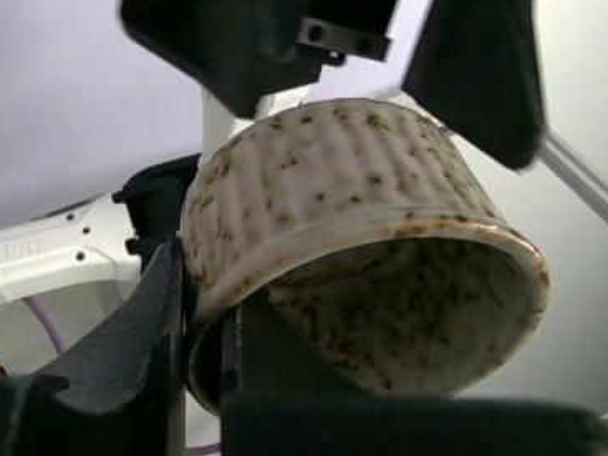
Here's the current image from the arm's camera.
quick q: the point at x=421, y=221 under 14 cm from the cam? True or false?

true

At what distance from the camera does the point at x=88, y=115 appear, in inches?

30.6 in

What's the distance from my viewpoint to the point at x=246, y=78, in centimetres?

13.7 cm

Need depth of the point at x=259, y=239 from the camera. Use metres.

0.105 m

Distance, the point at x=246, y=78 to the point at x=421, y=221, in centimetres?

5.6 cm

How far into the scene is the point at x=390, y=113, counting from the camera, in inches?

4.9 in

